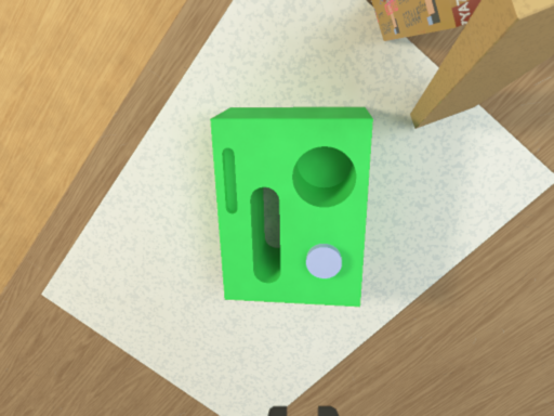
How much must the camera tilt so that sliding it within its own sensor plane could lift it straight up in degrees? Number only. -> 68
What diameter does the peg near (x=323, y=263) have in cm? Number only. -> 3
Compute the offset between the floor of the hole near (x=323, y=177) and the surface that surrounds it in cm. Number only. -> 5
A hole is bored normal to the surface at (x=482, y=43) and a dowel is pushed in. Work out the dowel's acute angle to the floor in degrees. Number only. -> 0
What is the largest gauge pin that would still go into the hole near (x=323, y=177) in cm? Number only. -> 5
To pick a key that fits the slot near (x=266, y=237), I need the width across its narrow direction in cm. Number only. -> 2
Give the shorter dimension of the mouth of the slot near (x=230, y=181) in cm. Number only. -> 1
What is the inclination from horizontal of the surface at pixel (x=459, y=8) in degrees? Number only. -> 0
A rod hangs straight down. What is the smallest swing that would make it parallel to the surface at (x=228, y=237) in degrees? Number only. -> 90
